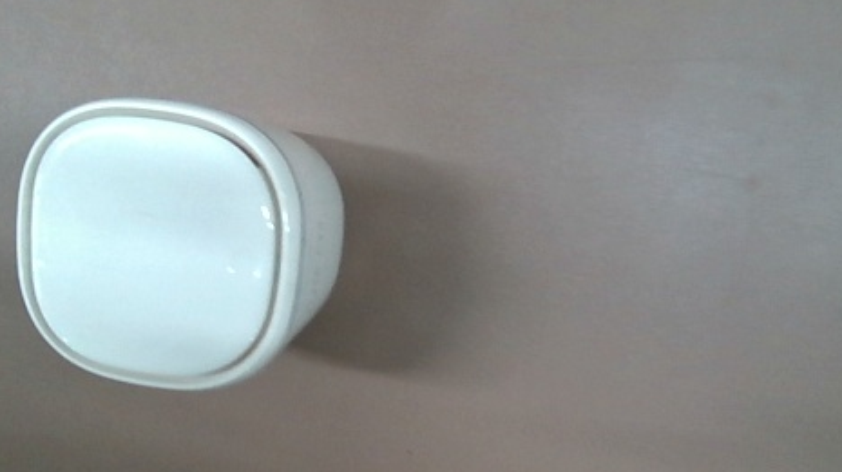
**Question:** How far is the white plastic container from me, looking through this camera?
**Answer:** 30.9 cm

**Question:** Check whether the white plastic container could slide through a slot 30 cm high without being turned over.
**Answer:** Yes

